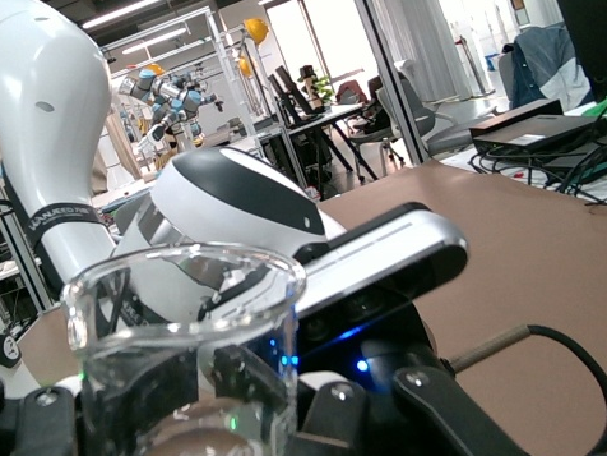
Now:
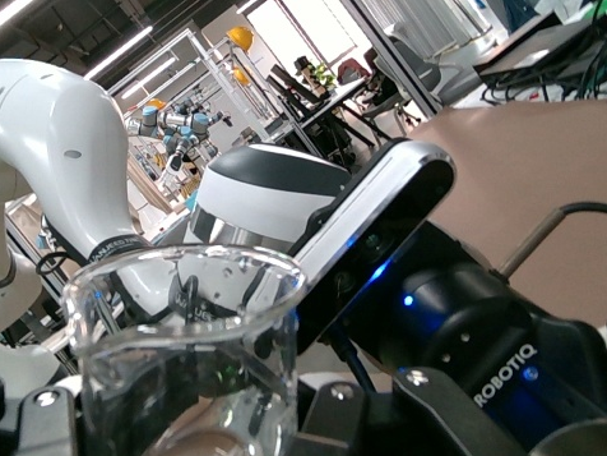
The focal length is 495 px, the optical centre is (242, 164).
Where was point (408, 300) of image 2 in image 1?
[362, 365]
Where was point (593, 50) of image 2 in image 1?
[586, 150]
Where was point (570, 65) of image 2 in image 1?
[560, 157]
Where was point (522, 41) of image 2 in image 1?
[522, 119]
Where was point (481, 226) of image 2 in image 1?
hidden
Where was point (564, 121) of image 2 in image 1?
[540, 210]
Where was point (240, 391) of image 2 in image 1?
moved
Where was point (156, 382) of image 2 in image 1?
on the gripper
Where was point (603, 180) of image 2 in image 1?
[561, 279]
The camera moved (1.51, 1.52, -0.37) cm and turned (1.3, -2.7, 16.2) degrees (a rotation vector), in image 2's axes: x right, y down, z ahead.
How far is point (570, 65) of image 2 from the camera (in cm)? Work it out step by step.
Match in image 1: (560, 157)
Lens distortion: small
Without the rotation = (560, 157) rotated by (-1.3, 2.7, -16.2) degrees = (579, 74)
Shift in x = 579 − 570 = 9 px, too small to triangulate
Estimated depth ≈ 94.9 cm
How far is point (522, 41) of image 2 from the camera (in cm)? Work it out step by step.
Match in image 1: (522, 119)
Lens distortion: small
Without the rotation = (522, 119) rotated by (-1.3, 2.7, -16.2) degrees = (529, 48)
Shift in x = 529 − 522 = 7 px, too small to triangulate
Estimated depth ≈ 127.6 cm
